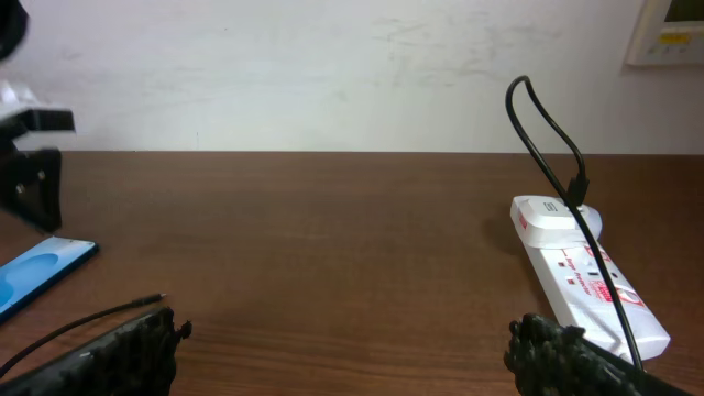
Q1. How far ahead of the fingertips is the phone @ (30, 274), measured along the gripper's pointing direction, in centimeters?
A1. around 22.6 centimeters

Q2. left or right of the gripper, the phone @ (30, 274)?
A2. left

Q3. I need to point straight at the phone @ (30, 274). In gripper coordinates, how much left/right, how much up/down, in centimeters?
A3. 33.2 centimeters left and 15.5 centimeters down

